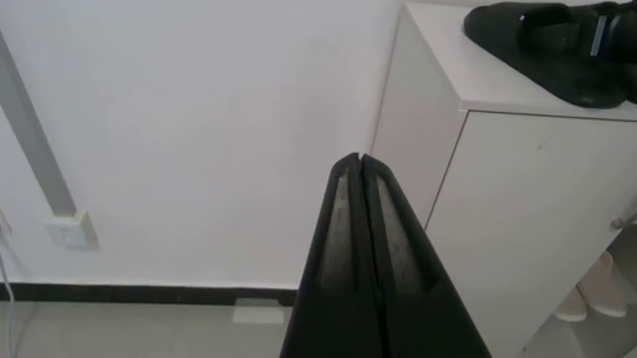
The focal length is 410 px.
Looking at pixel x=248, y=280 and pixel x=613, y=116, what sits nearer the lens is pixel x=613, y=116.
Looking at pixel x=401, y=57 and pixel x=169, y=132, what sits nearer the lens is pixel x=401, y=57.
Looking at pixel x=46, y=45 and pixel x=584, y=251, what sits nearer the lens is pixel x=584, y=251.
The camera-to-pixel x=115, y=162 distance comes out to 64 centimetres.
